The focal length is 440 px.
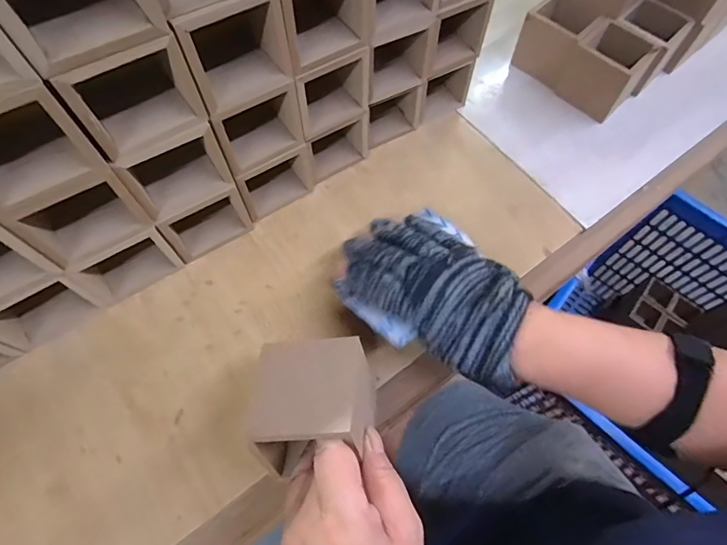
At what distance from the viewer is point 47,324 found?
349 millimetres

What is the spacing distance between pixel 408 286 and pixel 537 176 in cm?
20.6

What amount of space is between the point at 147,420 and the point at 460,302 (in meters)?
0.231

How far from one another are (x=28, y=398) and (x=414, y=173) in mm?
345

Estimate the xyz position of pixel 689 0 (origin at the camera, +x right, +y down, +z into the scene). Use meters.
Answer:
(0.324, -0.270, 0.401)

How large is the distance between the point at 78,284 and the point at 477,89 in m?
0.397

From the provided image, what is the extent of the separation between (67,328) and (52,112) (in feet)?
0.626

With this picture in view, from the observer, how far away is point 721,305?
84.4 cm

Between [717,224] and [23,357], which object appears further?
[717,224]

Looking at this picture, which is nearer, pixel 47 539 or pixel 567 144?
pixel 47 539

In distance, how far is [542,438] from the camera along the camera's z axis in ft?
1.332

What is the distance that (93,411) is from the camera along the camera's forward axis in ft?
1.057

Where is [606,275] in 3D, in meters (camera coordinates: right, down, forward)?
(0.588, 0.007, 1.014)

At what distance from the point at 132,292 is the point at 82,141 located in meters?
0.149

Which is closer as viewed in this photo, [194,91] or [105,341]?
[194,91]

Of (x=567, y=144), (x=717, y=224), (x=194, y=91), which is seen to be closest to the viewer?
(x=194, y=91)

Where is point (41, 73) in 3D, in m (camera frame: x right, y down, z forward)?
(-0.143, -0.090, 0.204)

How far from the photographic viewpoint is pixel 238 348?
0.337 meters

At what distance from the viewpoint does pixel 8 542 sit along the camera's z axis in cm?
29.0

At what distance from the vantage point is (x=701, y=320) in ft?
2.949

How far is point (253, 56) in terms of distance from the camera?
0.293 metres

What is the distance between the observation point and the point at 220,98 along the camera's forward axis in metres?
0.284

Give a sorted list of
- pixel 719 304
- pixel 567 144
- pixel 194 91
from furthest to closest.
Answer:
1. pixel 719 304
2. pixel 567 144
3. pixel 194 91
